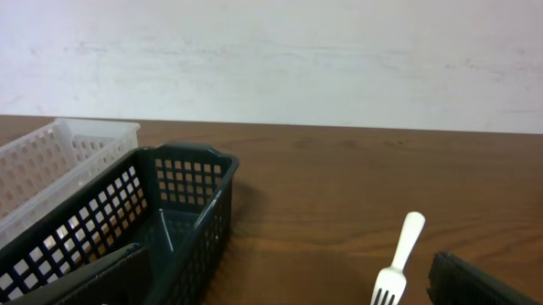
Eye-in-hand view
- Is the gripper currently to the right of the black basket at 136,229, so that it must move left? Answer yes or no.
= Yes.
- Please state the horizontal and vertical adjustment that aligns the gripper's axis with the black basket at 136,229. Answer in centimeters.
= 17.8 to the left, then 14.3 down
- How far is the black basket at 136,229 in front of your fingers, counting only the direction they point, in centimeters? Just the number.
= 20.9
